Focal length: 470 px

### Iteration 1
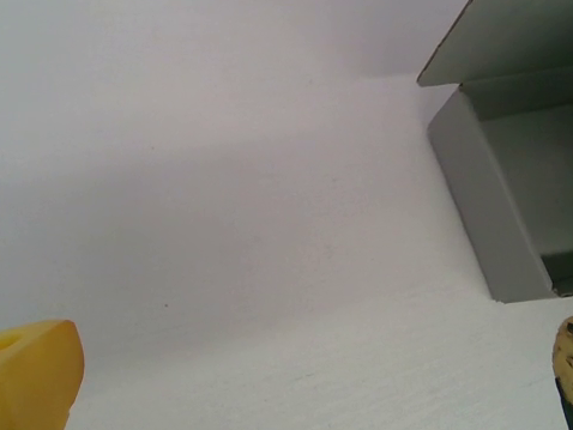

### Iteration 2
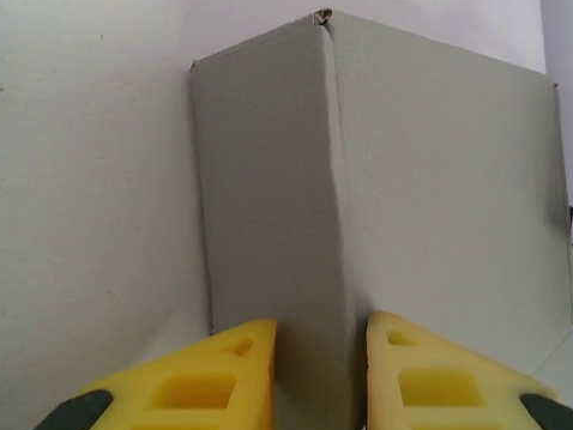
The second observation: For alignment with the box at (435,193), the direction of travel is right.
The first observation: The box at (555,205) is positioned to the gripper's right.
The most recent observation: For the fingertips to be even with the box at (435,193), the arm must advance 3.9 cm.
